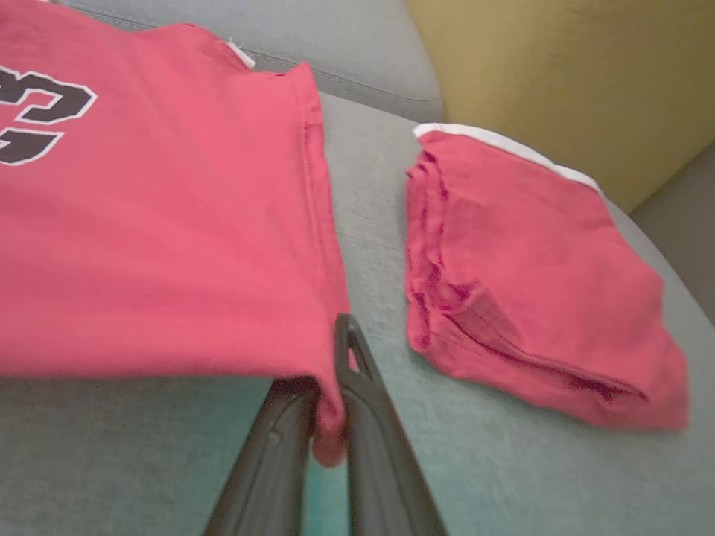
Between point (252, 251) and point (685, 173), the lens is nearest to point (252, 251).
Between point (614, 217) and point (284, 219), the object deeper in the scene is point (614, 217).
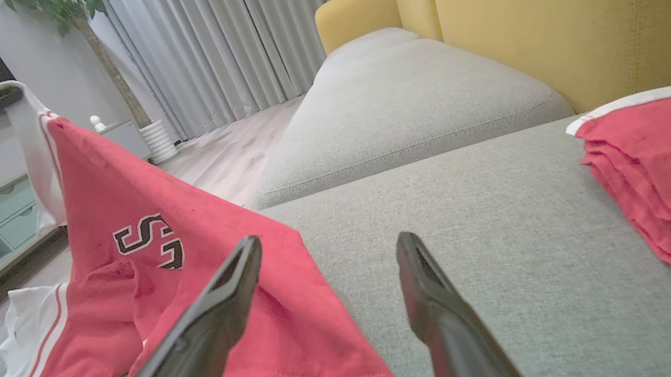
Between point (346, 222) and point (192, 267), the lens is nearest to point (192, 267).
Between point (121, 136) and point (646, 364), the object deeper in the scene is point (121, 136).
